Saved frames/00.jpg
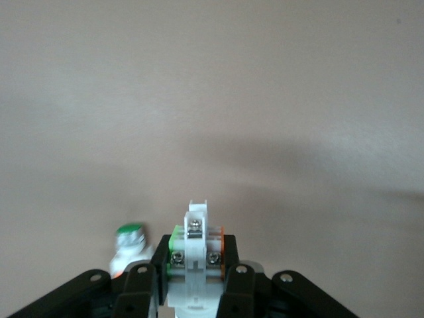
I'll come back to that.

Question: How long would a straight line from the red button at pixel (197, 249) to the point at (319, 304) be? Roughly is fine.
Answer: ~64 millimetres

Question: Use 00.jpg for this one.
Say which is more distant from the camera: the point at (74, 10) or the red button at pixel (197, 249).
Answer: My answer is the point at (74, 10).

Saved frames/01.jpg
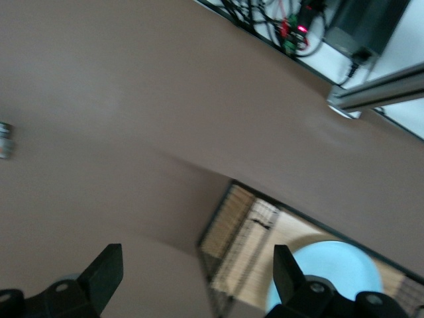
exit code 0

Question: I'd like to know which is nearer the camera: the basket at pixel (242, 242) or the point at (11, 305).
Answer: Closer: the point at (11, 305)

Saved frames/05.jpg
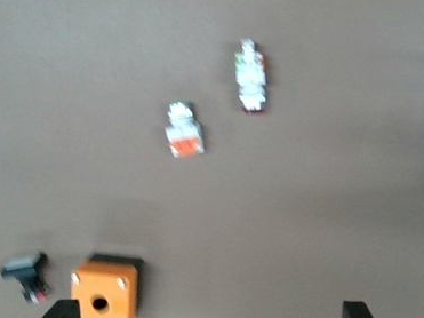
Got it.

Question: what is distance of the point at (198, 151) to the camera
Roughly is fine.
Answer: It's roughly 564 millimetres from the lens.

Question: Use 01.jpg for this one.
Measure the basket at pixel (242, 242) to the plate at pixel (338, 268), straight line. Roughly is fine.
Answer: ~162 millimetres

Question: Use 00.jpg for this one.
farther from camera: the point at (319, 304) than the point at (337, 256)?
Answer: no

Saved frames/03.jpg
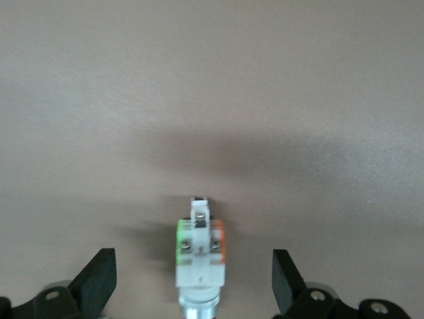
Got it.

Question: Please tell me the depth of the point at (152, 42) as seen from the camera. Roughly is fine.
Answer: Looks like 196 millimetres.

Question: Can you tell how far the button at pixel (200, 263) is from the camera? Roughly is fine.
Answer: Maybe 180 millimetres.

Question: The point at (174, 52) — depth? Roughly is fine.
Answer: I'd say 198 millimetres.

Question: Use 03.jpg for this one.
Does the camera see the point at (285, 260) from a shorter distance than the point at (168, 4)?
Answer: yes

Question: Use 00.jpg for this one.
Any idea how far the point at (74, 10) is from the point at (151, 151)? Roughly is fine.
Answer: About 164 millimetres.

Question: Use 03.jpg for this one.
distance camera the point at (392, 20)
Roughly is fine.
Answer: Maybe 206 millimetres.

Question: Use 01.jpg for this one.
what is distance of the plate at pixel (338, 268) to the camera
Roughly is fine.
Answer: About 402 millimetres.

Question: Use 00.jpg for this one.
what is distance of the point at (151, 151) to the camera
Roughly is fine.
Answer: The point at (151, 151) sits about 282 millimetres away.

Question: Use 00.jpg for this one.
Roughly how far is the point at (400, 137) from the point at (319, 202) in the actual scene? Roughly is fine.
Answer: 116 millimetres

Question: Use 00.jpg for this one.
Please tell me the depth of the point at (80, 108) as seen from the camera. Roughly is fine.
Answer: Around 274 millimetres.

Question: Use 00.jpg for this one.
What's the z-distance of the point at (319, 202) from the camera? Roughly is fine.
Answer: Estimated at 293 millimetres.

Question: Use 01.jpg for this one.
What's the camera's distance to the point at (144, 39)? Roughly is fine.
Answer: 499 millimetres, roughly.

